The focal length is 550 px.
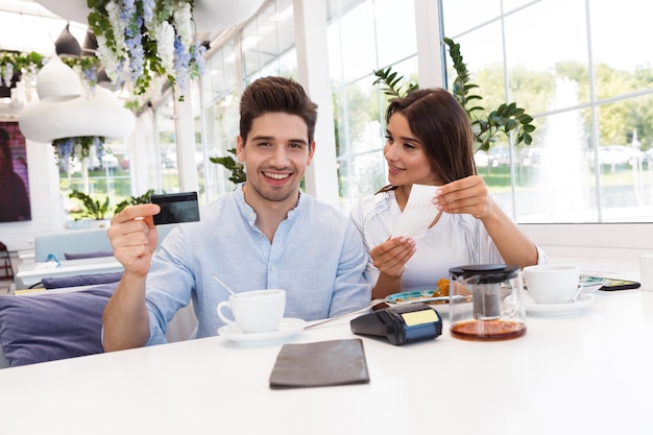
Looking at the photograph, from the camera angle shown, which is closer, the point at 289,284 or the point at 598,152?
the point at 289,284

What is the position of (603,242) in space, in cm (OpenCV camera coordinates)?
(118, 11, 234)

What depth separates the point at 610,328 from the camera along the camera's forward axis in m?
1.07

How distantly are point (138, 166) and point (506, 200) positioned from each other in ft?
39.1

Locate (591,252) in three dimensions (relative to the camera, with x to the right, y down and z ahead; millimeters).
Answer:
(1143, 153, 2367)

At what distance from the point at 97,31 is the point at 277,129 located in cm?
150

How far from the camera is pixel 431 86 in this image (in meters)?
3.25

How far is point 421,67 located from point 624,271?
1.87 meters

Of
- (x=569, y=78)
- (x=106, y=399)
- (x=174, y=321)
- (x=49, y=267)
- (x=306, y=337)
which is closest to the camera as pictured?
(x=106, y=399)

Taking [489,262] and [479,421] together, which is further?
[489,262]

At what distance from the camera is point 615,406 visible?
2.24ft

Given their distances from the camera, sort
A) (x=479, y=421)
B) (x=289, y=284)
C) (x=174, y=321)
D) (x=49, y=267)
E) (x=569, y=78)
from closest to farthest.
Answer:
(x=479, y=421), (x=289, y=284), (x=174, y=321), (x=569, y=78), (x=49, y=267)

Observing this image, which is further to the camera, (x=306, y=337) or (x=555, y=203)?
(x=555, y=203)

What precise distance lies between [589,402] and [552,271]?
559mm

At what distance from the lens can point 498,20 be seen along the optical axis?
2.89m

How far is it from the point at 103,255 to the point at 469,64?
3649mm

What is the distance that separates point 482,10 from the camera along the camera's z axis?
299 cm

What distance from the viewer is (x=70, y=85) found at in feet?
12.5

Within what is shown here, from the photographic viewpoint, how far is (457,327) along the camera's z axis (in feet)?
3.61

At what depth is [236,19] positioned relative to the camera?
8.18 ft

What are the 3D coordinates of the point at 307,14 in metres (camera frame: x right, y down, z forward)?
(-0.16, -1.64, 4.45)

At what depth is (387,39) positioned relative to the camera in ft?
12.8

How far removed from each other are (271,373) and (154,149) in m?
12.2
